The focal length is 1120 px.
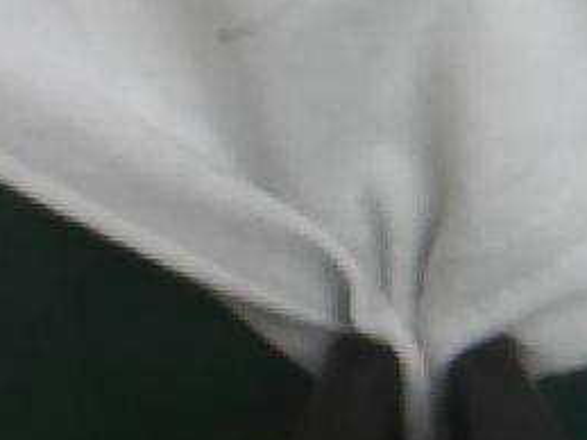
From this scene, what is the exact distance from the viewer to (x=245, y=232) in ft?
0.370

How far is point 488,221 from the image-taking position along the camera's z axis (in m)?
0.108

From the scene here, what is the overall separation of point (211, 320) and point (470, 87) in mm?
35

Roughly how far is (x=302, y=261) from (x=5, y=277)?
0.096ft

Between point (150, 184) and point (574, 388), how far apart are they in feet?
0.156

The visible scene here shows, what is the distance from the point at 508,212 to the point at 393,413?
0.073 ft

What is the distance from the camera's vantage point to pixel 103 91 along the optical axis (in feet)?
0.363

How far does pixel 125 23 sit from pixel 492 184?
3.9 cm

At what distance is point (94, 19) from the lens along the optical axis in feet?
0.359

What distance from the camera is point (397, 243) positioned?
11.2cm

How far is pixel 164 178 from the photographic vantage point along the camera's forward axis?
0.112 m

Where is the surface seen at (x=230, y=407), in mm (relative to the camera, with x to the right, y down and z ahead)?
(-6, 19, 119)

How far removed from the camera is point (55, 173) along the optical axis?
112 millimetres

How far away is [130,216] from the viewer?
112 millimetres

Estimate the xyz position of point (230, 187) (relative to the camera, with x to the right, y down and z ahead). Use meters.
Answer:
(-0.006, -0.003, 0.112)

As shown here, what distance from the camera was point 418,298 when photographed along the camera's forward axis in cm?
11.3

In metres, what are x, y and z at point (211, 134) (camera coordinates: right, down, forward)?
(-0.008, -0.008, 0.112)
